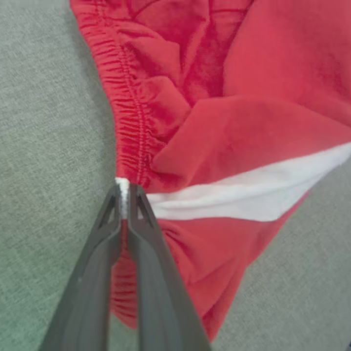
the puckered elastic waistband at (129, 122) further from lens than the spot at (345, 94) Answer: No
From the camera, how far is the spot at (252, 312)? Answer in mm. Answer: About 141 millimeters
The spot at (50, 150) nearer to the lens than the spot at (337, 223)? Answer: Yes
